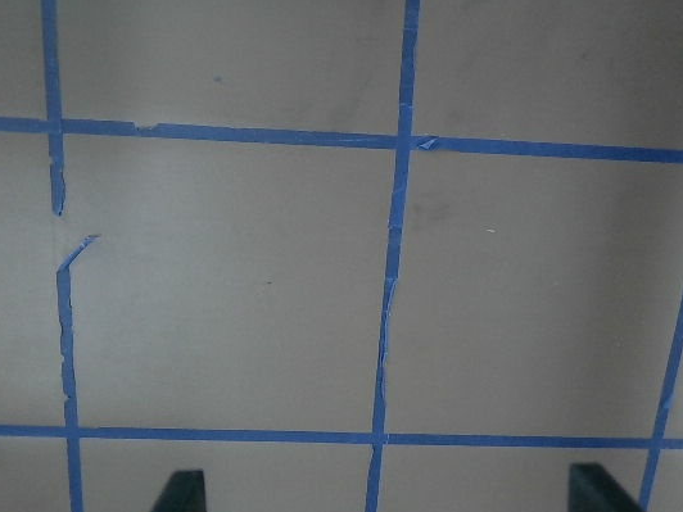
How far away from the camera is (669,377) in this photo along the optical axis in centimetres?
48.8

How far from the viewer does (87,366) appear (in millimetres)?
455

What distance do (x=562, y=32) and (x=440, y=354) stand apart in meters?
0.251

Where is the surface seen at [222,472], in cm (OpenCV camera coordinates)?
(-9.7, 17.8, 48.5)

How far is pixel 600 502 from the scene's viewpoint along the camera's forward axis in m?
0.127

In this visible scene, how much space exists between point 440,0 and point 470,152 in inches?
4.11

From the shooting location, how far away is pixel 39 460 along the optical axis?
47.2cm

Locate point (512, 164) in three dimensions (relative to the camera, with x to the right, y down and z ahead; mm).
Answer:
(125, -67, 437)

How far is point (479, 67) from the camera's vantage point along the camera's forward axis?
418 millimetres

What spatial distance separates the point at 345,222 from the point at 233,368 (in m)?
0.145

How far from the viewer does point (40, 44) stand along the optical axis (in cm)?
39.7

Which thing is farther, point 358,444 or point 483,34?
point 358,444

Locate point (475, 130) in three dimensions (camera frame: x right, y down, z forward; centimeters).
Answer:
(9.6, -9.0, 42.9)

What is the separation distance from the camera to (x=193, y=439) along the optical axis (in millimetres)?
476

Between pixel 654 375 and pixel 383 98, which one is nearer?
pixel 383 98

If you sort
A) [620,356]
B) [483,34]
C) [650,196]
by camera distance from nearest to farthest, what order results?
[483,34], [650,196], [620,356]

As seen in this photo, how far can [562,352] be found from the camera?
18.77 inches

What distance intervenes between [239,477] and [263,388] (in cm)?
8.4

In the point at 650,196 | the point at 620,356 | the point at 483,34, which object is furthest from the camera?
the point at 620,356

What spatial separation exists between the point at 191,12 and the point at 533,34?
233mm

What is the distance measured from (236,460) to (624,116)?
39.8 cm

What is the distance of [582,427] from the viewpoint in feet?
1.623

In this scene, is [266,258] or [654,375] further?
[654,375]
